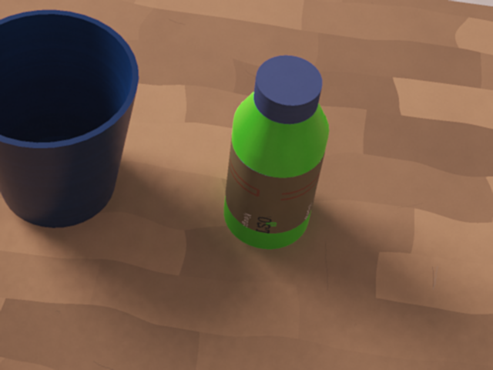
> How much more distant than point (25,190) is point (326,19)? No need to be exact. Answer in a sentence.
The depth gap between point (25,190) and the farther point (326,19) is 140 mm.
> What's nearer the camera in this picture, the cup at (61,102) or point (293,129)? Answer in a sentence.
Between the cup at (61,102) and point (293,129), the one that comes first in depth is point (293,129).
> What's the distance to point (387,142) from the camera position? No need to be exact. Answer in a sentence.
The distance from the camera to point (387,142) is 570 mm.
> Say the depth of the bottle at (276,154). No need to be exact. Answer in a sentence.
Relative to the camera, the bottle at (276,154) sits at a depth of 460 mm.
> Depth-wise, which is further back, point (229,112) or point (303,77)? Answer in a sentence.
As for point (229,112) and point (303,77), the farther away is point (229,112).
